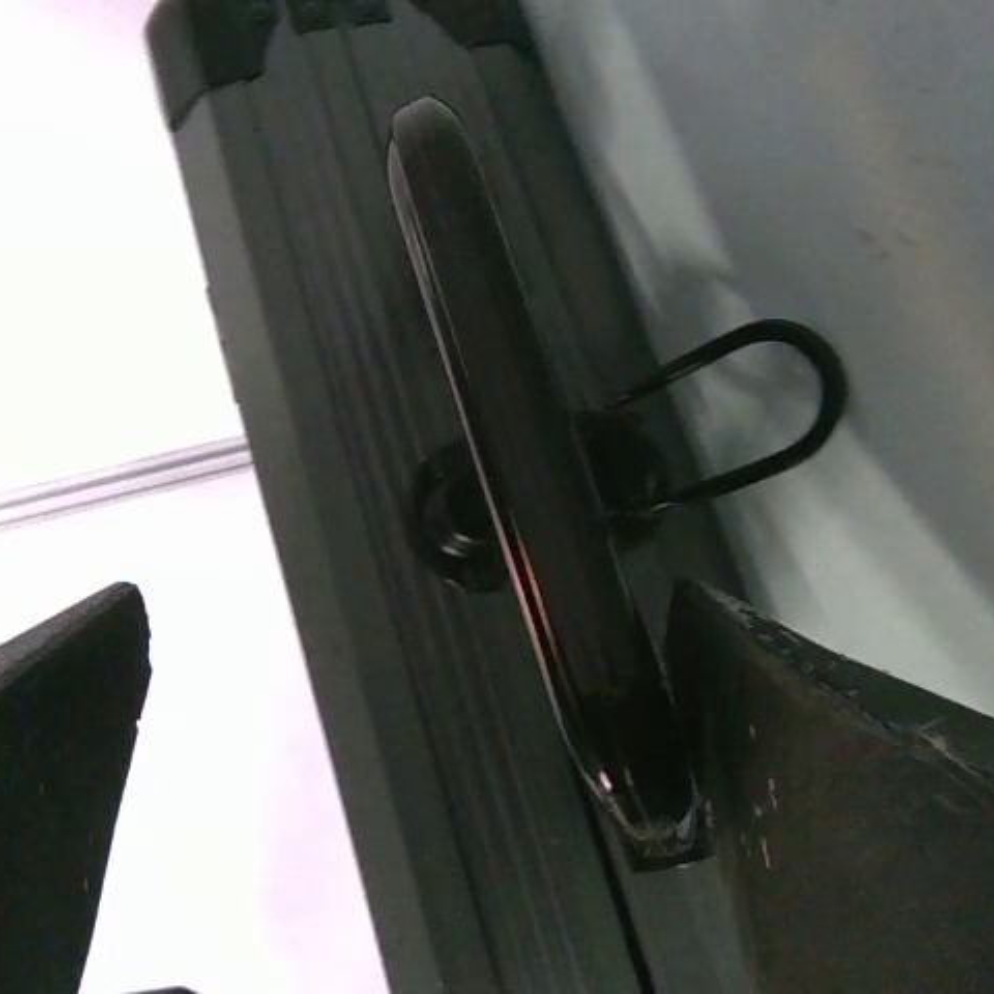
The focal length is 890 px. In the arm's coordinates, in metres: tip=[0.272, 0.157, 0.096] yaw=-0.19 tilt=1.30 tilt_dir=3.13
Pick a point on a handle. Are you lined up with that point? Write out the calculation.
Handle: at (545, 506)
Where the gripper would land if lowered straight down: (851, 487)
Error right in the image ≈ 0.005 m, ignoring height (the point only appears left of the landing spot because of the viewpoint)
Error up in the image ≈ 0.034 m, ignoring height (the point only appears below the landing spot because of the viewpoint)
Image right, in the arm's axes = (cos(yaw), sin(yaw)) = (cos(-0.19), sin(-0.19)) = (0.982, -0.189)
Image up, in the arm's axes = (-sin(yaw), cos(yaw)) = (0.189, 0.982)
Move = error right × image right + error up × image up = 0.005 × (0.982, -0.189) + 0.034 × (0.189, 0.982) = (0.011, 0.032) m
Goal = tip + move = (0.272, 0.157) + (0.011, 0.032) = (0.283, 0.189) m
Length of the move = √(0.011² + 0.032²) = 0.034 m
Lined up (within 0.02 m)? 0.034 ≥ 0.02, so no
